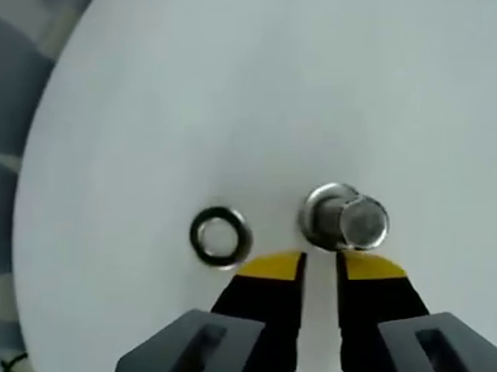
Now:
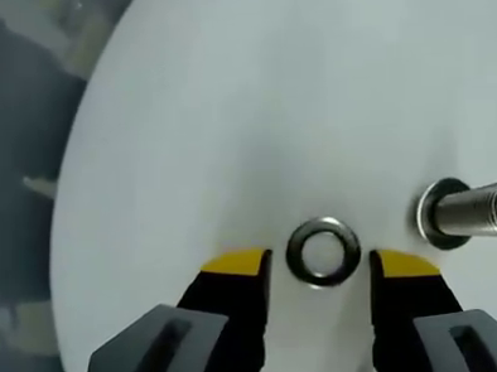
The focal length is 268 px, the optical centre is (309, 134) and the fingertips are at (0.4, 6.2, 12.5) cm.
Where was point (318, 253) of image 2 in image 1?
[213, 236]
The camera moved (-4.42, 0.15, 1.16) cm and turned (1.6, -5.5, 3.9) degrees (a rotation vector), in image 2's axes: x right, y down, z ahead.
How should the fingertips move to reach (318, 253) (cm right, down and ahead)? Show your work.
Same point in image 1: (213, 236)
Lens distortion: too large to triangulate
Depth by eye ≈ 12.0 cm
Right of the camera ≈ 0.4 cm
Down from the camera ≈ 5.8 cm
Offset = (right, down, depth) − fingertips = (0.4, 5.8, 12.0) − (0.4, 6.2, 12.5) = (0.0, -0.4, -0.5) cm
Would closing now pinch that exact spot? yes
